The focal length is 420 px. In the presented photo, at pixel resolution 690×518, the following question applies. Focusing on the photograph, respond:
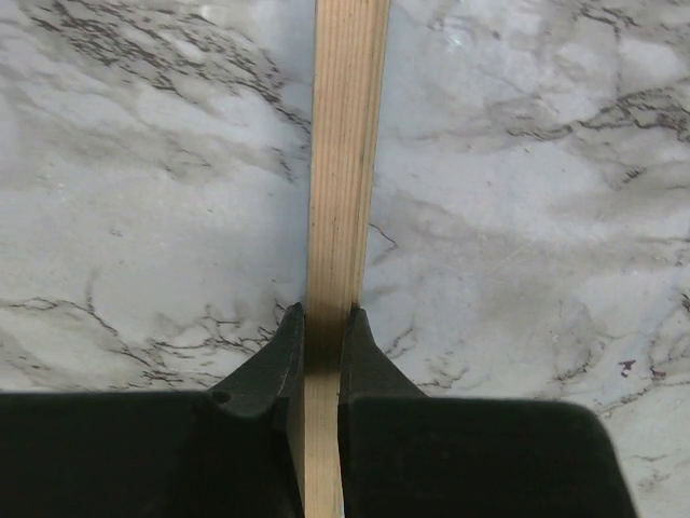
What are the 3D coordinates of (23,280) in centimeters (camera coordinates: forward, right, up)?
(14.4, -11.2, -0.5)

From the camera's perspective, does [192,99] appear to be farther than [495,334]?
No

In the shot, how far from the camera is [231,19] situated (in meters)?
0.115

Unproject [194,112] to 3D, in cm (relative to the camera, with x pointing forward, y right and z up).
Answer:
(12.4, -4.5, 4.5)

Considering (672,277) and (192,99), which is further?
(672,277)

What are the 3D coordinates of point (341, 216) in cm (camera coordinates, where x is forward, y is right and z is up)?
(12.1, -0.2, 1.4)

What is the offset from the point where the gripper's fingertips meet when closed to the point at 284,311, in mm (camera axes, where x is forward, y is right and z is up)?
(6, -17, 2)

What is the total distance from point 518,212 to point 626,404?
0.373ft

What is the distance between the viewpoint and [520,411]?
3.3cm

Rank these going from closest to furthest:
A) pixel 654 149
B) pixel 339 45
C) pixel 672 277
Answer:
pixel 339 45 → pixel 654 149 → pixel 672 277

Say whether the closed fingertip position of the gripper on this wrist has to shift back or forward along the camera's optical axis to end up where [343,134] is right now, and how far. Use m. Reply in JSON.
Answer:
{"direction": "back", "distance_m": 0.035}

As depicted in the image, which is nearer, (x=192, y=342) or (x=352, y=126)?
(x=352, y=126)

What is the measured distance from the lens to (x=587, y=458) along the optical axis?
0.101 ft

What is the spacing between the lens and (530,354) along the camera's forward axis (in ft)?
0.564

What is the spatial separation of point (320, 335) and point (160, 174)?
0.233ft

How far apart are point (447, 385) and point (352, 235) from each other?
0.089 m

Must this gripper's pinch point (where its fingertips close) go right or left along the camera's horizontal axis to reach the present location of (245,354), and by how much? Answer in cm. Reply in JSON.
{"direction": "left", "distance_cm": 3.3}

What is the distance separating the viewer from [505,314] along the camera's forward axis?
16.3 cm

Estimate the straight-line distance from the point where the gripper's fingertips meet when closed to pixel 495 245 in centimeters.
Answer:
6.4

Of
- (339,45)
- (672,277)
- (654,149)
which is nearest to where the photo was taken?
(339,45)

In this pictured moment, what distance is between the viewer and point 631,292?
16.2 cm

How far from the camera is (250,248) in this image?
0.472 ft

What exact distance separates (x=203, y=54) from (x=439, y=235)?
0.301 feet

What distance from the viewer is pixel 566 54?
124 millimetres

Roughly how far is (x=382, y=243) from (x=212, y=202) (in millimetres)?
58

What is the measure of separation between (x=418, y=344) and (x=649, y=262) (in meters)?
0.091

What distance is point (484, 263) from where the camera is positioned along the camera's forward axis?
15.2 centimetres
